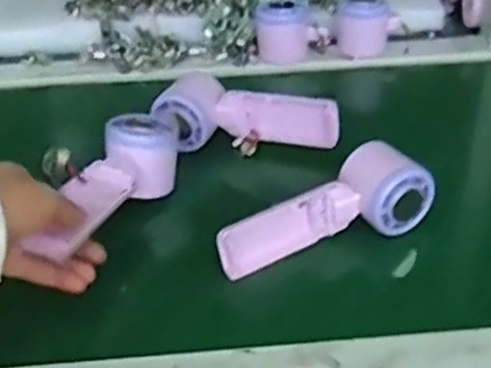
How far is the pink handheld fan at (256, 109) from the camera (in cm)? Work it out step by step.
Endpoints: (150, 110), (339, 118)
Actual size: about 16.9 cm
Size in pixels = sqrt((339 - 150)^2 + (118 - 110)^2) = 189 px
Focal length: about 670 px
Depth = focal length * actual size / size in pixels = 670 * 16.9 / 189 = 59.9 cm
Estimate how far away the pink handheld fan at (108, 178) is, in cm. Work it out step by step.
Endpoints: (166, 115), (59, 262)
Actual size: about 13.6 cm
Size in pixels = sqrt((166 - 59)^2 + (262 - 115)^2) = 182 px
Depth = focal length * actual size / size in pixels = 670 * 13.6 / 182 = 50.1 cm
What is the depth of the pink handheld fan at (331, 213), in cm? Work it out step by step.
Endpoints: (216, 238), (433, 177)
Actual size: about 17.0 cm
Size in pixels = sqrt((433 - 216)^2 + (238 - 177)^2) = 225 px
Depth = focal length * actual size / size in pixels = 670 * 17.0 / 225 = 50.6 cm
